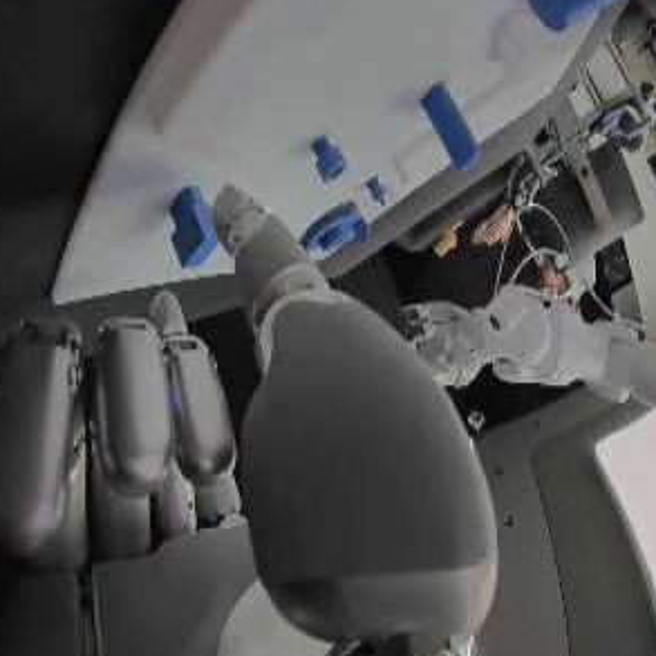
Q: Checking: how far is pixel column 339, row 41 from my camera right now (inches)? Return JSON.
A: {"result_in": 3.2}
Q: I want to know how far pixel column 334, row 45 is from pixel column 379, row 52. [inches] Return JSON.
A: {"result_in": 0.9}
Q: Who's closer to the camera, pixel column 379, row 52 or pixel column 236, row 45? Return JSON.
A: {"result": "pixel column 236, row 45"}
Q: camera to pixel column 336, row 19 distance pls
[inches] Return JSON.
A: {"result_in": 2.9}
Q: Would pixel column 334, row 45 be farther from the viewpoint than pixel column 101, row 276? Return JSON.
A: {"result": false}
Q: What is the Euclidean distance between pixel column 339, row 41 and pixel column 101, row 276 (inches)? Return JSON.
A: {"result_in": 5.7}
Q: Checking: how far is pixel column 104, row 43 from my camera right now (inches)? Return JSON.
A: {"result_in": 2.1}
